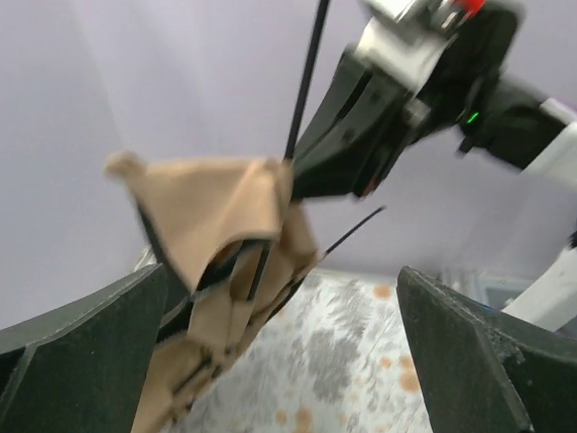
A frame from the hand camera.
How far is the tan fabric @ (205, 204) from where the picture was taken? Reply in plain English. The tan fabric @ (205, 204) lies at roughly 283 mm from the camera.
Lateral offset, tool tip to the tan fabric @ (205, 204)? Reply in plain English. Compared with the fingertips, the tan fabric @ (205, 204) sits off to the side by 57 mm left.
